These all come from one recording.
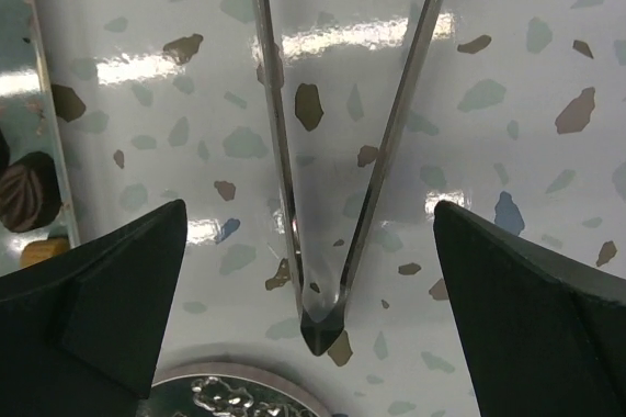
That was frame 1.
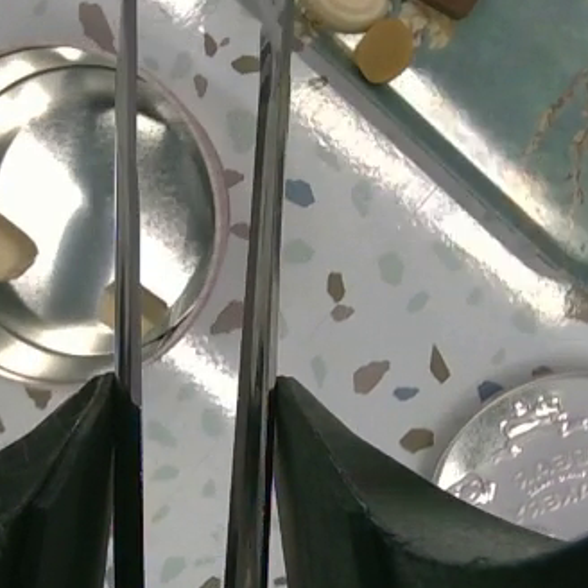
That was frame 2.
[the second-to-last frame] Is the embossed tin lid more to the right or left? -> Left.
